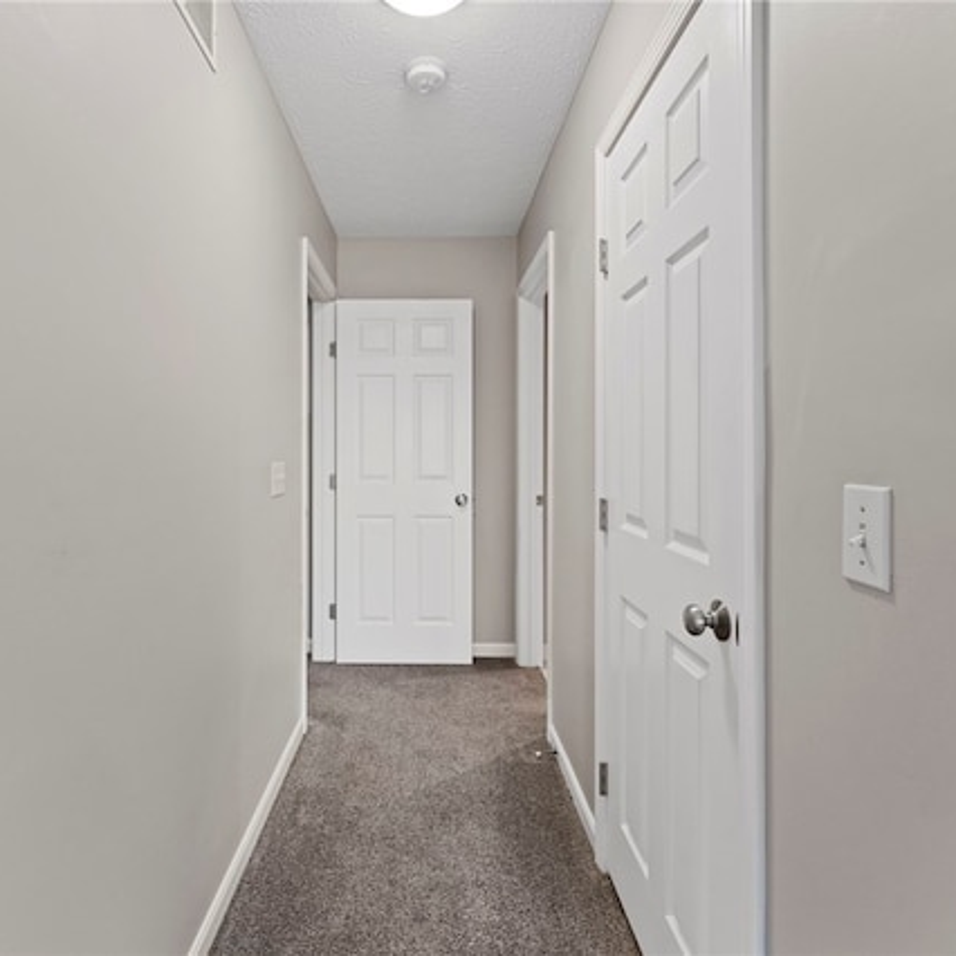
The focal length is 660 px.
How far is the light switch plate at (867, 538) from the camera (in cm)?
78.4
